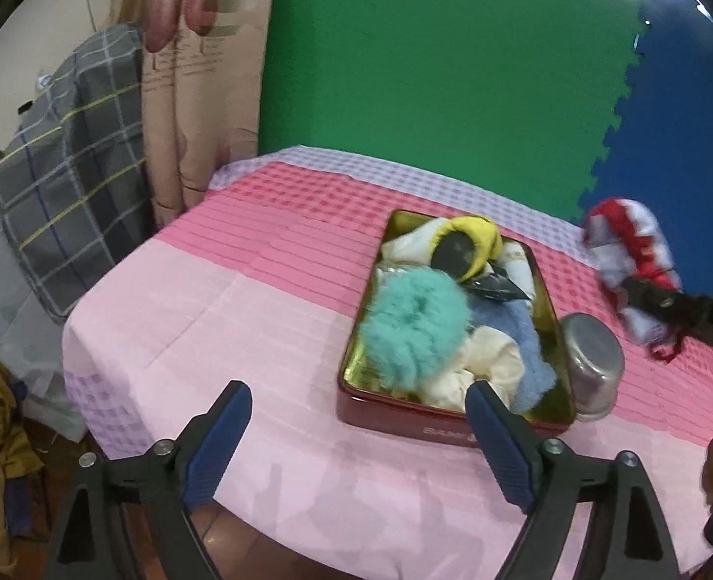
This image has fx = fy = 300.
### How far away does the tin located at [452, 422] sit from the point where this was shot? No need to be exact. Tell me briefly.
17 cm from the camera.

### How far away does the spot at pixel [322, 284] sit from the point where this was shot? No need to be exact. Tell me briefly.
31 cm from the camera.

### How far away does the spot at pixel [379, 267] sit from the point where this was shot? No need to be exact. Tell me briefly.
26 cm from the camera.

### How far away does the spot at pixel [118, 368] sit from the point where this was shot? No need to be exact. Tell me briefly.
21 cm from the camera.

### How far away does the spot at pixel [362, 234] sit from the point where this was shot? No need to be exact. Tell me briefly.
38 cm from the camera.

### How far away does the spot at pixel [536, 214] sit from the point where this was shot? No need to be exact. Tell me briefly.
50 cm from the camera.

### Compute the depth of the spot at pixel [485, 158] in camera coordinates. No need to be exact. Tell me briefly.
Approximately 52 cm.

